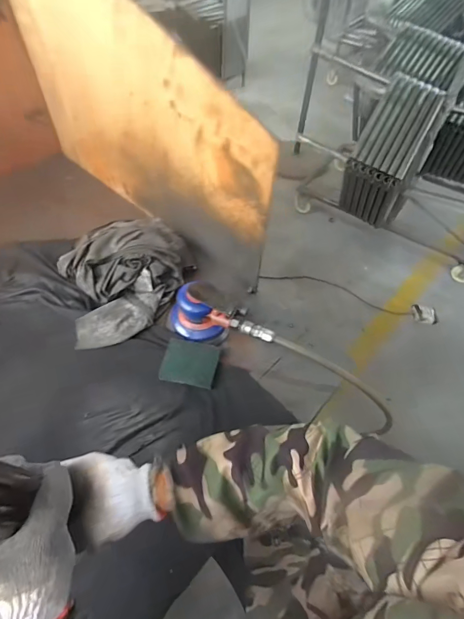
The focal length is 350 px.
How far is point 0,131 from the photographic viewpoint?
0.81 m

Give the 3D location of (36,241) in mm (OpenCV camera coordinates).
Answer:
(-408, -142, 728)

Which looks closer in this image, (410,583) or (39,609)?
(410,583)

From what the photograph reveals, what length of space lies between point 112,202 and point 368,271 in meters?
1.34

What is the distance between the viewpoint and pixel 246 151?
497 mm

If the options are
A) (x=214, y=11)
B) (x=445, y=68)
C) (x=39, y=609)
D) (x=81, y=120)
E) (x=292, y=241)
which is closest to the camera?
(x=39, y=609)

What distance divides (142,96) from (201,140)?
5.76 inches

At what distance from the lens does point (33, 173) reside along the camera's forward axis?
0.89m

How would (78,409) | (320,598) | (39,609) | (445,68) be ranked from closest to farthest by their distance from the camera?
(39,609) → (320,598) → (78,409) → (445,68)

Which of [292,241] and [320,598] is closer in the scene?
[320,598]

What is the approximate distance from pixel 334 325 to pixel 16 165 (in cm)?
122.4

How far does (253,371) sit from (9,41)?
0.86 meters

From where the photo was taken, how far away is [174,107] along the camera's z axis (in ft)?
1.80

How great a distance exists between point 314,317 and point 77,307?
1091 mm

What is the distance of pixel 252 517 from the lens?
1.252 ft

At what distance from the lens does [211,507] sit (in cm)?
36.1

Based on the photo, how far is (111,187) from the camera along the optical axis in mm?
871

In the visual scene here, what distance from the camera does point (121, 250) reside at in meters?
0.64

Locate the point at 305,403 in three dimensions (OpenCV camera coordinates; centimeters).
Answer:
(12.0, 15.3, 56.6)

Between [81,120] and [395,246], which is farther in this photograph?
[395,246]

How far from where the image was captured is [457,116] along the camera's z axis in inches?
53.51

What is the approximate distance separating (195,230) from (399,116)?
93.6cm

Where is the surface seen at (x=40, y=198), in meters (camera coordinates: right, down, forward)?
(-0.467, -0.271, 0.850)
